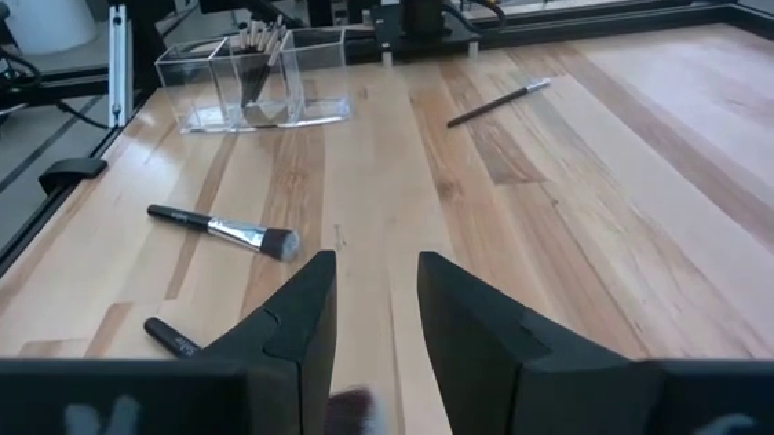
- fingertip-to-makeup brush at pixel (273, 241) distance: 196 mm
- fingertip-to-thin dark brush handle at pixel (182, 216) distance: 258 mm
